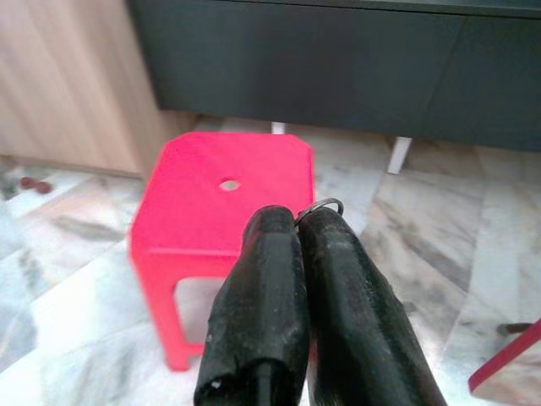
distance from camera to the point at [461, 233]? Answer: Approx. 98.3 centimetres
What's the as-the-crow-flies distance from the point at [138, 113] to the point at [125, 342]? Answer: Approx. 59.7 centimetres
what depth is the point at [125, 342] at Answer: Approx. 79.1 centimetres
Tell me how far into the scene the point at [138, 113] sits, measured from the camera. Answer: Approx. 94.6 centimetres
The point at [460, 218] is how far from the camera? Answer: Approx. 101.9 centimetres
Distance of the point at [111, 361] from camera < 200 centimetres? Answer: Yes
